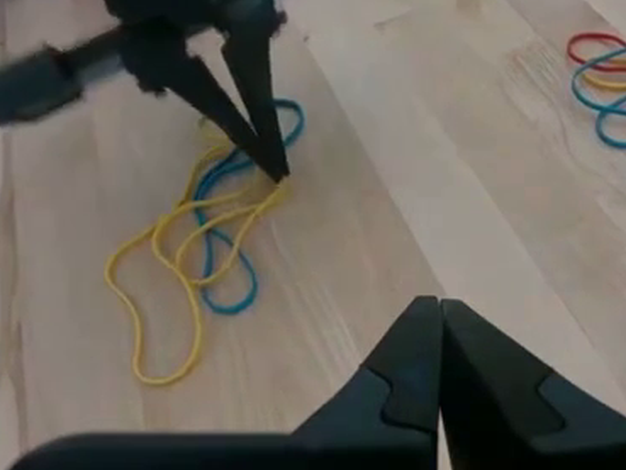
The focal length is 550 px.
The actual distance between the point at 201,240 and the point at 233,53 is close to four inches.
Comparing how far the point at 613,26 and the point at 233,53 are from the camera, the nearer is the point at 233,53.
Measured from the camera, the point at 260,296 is ten inches away.
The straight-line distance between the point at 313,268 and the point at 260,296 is one inch.
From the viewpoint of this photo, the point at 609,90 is twelve inches away.
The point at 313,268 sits eleven inches from the camera.
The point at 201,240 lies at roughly eleven inches from the camera.
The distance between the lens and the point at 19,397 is ten inches.
